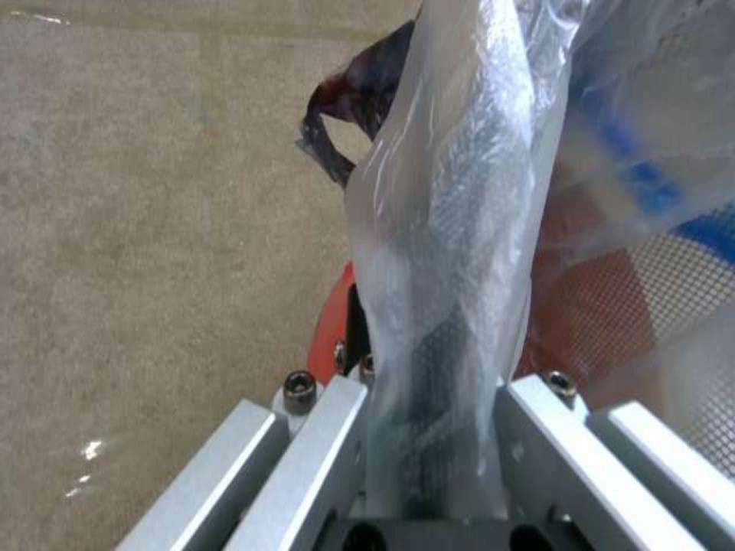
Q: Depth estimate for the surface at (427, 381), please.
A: The z-distance from the camera to the surface at (427, 381) is 9.3 centimetres.
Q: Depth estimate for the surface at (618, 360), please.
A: The z-distance from the camera to the surface at (618, 360) is 20.6 centimetres.
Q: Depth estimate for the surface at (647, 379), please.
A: The z-distance from the camera to the surface at (647, 379) is 19.6 centimetres.
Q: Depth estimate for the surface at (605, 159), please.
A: The z-distance from the camera to the surface at (605, 159) is 16.7 centimetres.
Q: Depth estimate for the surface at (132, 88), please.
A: The z-distance from the camera to the surface at (132, 88) is 60.3 centimetres.
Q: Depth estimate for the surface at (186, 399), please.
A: The z-distance from the camera to the surface at (186, 399) is 41.6 centimetres.
